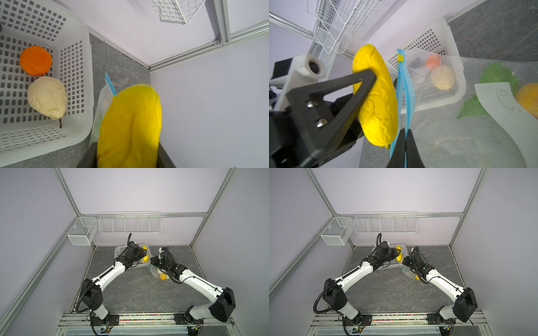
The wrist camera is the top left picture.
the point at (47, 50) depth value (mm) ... 295
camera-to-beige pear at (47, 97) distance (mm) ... 216
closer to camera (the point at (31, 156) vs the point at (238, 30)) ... point at (31, 156)
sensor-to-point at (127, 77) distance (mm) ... 569
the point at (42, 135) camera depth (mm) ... 207
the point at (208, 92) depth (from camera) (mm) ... 622
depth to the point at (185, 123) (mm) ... 650
